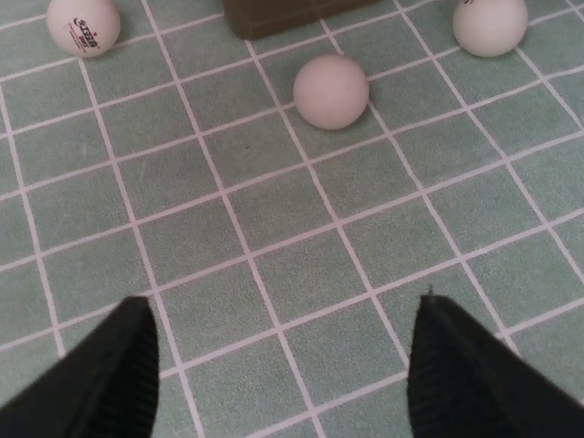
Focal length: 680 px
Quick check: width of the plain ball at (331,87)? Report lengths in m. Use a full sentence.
The width of the plain ball at (331,87) is 0.039 m.

